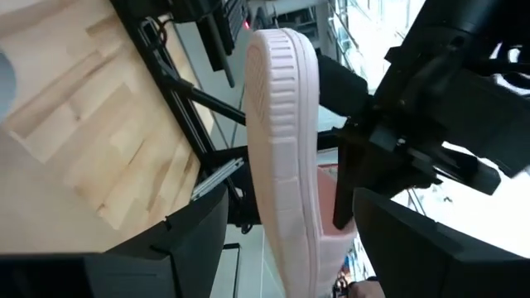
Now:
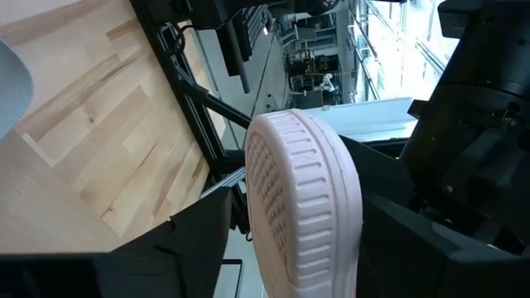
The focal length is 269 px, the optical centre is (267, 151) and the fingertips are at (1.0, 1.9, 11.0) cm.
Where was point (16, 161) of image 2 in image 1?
[6, 157]
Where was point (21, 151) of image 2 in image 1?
[9, 148]
